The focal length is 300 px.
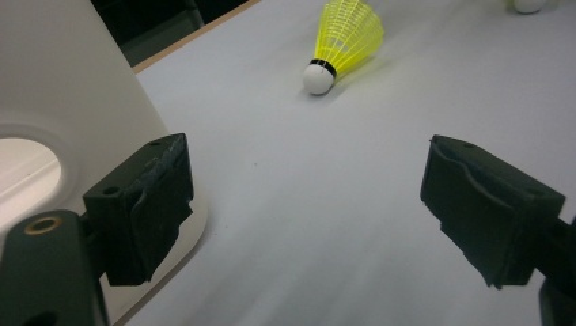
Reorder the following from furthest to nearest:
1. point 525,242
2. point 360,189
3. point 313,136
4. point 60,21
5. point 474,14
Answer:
point 474,14
point 313,136
point 360,189
point 60,21
point 525,242

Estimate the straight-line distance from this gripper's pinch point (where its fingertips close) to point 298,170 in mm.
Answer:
97

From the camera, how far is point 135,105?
146 millimetres

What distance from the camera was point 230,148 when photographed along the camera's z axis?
239 mm

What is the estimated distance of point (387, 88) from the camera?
0.250 metres

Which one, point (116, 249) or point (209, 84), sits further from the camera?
point (209, 84)

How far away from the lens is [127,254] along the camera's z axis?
7.0 centimetres

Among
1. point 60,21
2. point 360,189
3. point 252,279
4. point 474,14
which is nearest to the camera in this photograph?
point 60,21

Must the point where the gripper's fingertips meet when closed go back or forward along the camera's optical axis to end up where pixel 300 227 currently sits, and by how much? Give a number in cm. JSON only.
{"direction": "forward", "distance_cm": 6.3}

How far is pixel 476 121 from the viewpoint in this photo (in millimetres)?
199

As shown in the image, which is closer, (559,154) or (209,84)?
(559,154)

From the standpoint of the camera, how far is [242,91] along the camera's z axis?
1.001 feet

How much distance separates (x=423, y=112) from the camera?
0.715 feet

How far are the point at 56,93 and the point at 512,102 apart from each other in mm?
262

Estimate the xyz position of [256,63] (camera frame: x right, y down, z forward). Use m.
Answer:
(-0.038, -0.119, 0.349)

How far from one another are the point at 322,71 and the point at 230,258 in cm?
16.8

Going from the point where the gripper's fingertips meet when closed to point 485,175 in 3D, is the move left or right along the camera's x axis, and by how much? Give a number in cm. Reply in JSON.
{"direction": "right", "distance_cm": 4.5}

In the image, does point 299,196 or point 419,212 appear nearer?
point 419,212

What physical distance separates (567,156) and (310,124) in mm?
159

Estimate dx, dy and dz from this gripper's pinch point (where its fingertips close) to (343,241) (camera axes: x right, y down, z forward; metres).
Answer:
(0.025, 0.046, 0.050)

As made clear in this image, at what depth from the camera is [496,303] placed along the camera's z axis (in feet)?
0.399

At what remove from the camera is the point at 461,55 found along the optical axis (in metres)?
0.262

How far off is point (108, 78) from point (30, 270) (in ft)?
0.332

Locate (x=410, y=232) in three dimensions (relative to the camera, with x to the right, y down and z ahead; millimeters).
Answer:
(64, 36, 152)

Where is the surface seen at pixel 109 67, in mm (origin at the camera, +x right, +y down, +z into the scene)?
(-79, -43, 130)

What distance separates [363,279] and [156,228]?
4.04 inches

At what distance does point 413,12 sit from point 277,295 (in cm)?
35.7
